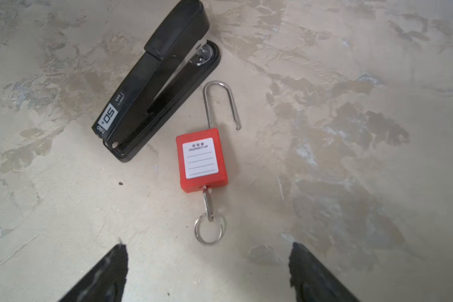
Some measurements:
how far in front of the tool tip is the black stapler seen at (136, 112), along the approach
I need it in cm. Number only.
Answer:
11.3
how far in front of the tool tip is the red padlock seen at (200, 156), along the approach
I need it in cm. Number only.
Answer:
8.8
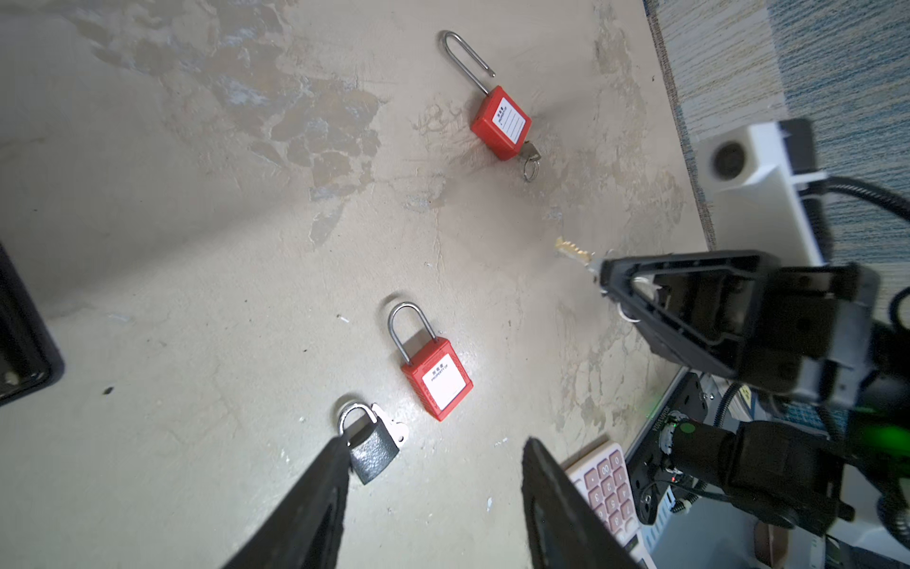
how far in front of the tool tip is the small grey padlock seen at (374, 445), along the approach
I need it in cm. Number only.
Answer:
8.9
